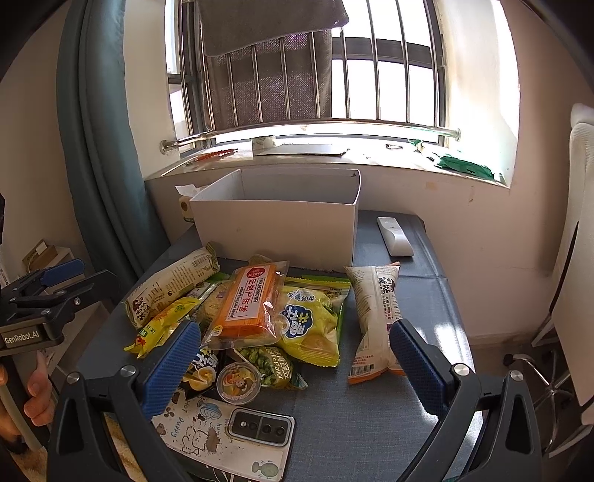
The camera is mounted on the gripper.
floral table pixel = No floral table in view
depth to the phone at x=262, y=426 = 171 millimeters
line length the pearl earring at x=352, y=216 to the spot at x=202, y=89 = No pearl earring in view
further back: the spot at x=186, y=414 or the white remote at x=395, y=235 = The white remote at x=395, y=235
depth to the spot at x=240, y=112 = 883 millimeters
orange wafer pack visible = Yes
